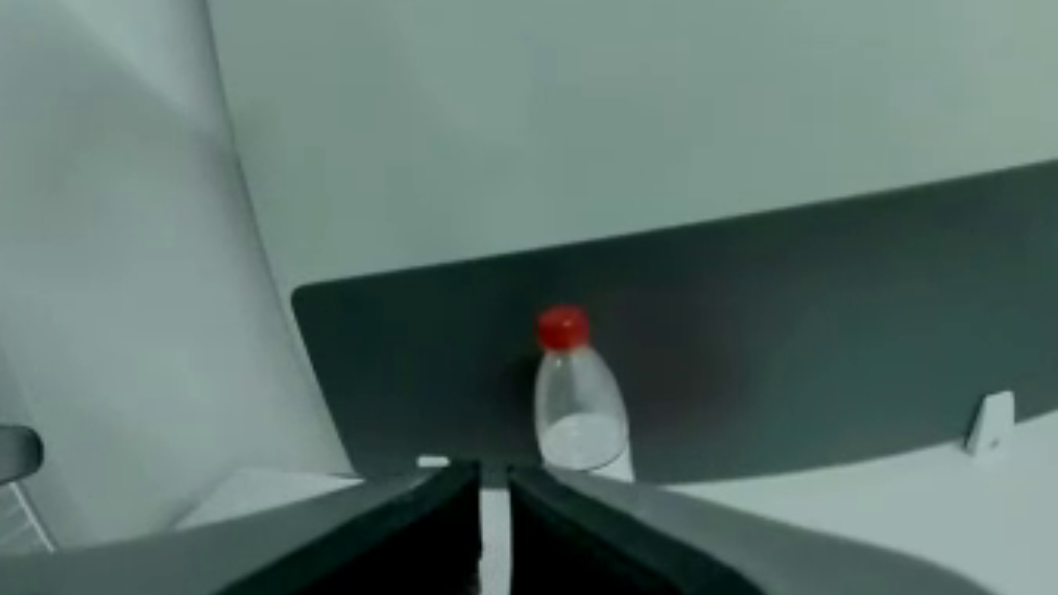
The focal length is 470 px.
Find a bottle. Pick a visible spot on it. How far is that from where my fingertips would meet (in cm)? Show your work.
Where the fingertips would meet: at (466, 456), depth ≈ 10.7 cm
Bottle: at (583, 418), depth ≈ 28.1 cm
Forward = object depth - fingertip depth = 28.1 - 10.7 = 17.4 cm
Right of the fingertips ≈ 6.2 cm
Down from the fingertips ≈ 6.2 cm
Straight-line distance = √(forward² + right² + down²) = √(17.4² + 6.2² + 6.2²) = 19.5 cm
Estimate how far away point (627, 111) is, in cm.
48.7
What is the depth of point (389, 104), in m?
0.560
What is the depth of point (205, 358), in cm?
58.6
